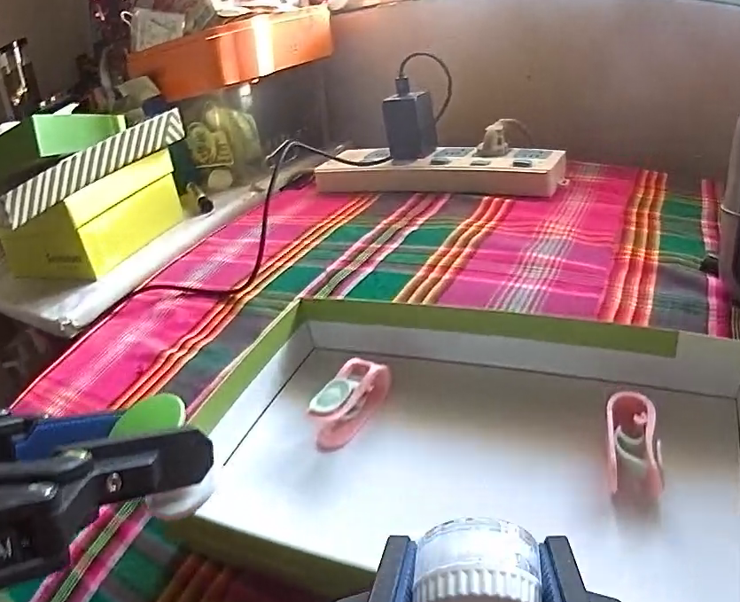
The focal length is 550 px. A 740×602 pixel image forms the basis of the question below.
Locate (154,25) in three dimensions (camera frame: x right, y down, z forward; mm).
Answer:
(-295, -374, 621)

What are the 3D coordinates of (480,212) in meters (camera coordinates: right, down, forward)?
(0.092, -0.078, 0.461)

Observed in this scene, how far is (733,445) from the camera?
19.4cm

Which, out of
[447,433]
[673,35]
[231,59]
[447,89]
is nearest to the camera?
[447,433]

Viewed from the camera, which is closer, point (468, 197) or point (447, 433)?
point (447, 433)

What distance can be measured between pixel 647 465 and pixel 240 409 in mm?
189

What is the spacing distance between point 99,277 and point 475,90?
0.48m

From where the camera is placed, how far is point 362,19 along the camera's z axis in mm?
682

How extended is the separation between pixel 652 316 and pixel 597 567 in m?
0.17

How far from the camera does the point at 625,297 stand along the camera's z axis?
1.019ft

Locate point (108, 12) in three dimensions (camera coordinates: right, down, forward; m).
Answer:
(-0.441, -0.488, 0.734)

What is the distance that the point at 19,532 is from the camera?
0.09 m

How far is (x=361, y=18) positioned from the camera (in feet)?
2.23

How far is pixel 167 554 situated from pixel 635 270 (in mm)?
325

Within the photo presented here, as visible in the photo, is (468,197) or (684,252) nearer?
(684,252)

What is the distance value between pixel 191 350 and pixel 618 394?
270mm

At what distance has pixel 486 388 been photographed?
0.26 meters

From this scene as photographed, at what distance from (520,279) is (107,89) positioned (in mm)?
785

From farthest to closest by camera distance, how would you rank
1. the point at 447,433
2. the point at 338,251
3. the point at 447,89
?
the point at 447,89, the point at 338,251, the point at 447,433

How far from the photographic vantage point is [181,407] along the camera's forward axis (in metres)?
0.17

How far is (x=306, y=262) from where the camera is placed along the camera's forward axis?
0.43 metres

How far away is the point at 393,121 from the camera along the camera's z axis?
0.53 m

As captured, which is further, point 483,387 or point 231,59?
point 231,59
